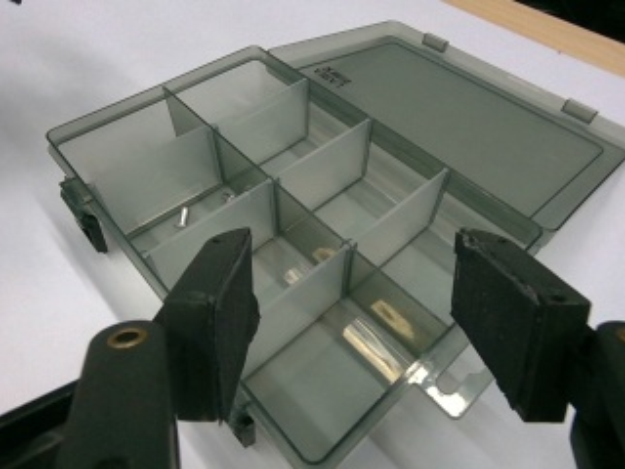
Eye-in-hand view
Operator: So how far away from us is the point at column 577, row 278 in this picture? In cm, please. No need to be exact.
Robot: Approximately 21 centimeters.
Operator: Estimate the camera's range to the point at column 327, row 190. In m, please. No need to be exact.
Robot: It's about 0.23 meters away.
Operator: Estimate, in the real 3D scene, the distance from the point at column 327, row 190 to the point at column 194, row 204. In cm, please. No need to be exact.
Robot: About 7 centimeters, straight-line.
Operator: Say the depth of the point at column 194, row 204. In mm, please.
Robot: Its depth is about 233 millimeters.
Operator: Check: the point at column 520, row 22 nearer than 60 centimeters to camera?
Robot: Yes.
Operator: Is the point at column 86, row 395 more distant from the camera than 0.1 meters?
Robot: No.
